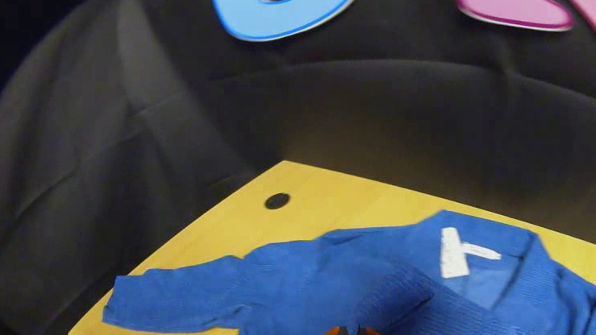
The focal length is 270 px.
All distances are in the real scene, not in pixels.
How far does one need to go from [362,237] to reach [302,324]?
163 mm

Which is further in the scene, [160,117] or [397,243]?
[160,117]

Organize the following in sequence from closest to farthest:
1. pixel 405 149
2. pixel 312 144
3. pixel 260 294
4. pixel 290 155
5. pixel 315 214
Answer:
1. pixel 260 294
2. pixel 405 149
3. pixel 315 214
4. pixel 312 144
5. pixel 290 155

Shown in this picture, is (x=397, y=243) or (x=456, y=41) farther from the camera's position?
(x=397, y=243)

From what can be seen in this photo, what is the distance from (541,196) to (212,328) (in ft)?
1.605

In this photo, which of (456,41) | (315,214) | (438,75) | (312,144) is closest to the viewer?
(456,41)

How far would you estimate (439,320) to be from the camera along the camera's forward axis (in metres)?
0.122

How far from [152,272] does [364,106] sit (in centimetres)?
48.0

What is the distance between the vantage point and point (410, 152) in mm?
349

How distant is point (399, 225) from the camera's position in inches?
13.52

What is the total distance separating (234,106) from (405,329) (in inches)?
21.86

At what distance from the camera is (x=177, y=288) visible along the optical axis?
0.347 m

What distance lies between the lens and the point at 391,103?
0.315 meters

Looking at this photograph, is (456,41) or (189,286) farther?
(189,286)

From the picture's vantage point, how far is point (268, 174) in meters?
0.596

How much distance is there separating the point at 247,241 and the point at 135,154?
498mm

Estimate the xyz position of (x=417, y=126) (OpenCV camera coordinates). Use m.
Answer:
(0.152, -0.068, 0.311)

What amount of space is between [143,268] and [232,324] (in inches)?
11.48

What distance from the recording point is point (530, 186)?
232mm

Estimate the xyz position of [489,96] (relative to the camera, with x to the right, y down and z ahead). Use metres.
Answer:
(0.197, -0.104, 0.216)

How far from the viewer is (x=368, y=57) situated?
290mm

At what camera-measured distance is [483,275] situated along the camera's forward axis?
0.218 meters

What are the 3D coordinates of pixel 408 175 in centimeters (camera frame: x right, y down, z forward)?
(17.4, 0.9, 38.3)
